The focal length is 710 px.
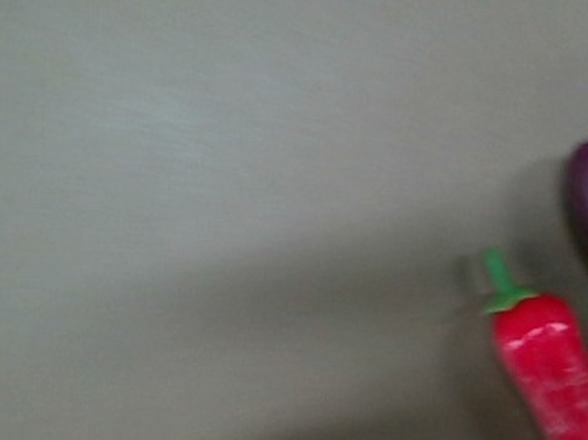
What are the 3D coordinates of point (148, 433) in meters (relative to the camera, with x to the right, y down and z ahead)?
(-0.054, 0.079, 0.264)

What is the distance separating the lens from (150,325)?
26.1 centimetres

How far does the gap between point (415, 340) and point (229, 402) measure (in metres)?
0.073

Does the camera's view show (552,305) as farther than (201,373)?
No

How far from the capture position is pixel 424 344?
0.851ft

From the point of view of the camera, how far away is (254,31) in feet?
0.833

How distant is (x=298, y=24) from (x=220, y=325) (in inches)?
4.28

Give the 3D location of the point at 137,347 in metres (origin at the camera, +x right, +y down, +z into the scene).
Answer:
(-0.056, 0.047, 0.262)

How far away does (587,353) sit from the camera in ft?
0.849

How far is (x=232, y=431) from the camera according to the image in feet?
0.863

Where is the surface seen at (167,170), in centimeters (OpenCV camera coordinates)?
(-4.3, -1.6, 25.7)

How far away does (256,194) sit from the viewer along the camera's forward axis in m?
0.257

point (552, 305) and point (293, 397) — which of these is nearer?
point (552, 305)

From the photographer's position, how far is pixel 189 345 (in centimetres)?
26.1

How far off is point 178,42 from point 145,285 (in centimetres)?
8.4

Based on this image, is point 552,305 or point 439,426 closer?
point 552,305

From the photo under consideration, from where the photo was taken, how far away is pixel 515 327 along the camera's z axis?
0.776 ft

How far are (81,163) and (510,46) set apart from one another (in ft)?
0.507

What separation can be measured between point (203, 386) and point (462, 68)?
14.8 cm

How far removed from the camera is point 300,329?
10.24 inches

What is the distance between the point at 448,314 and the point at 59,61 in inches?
6.29
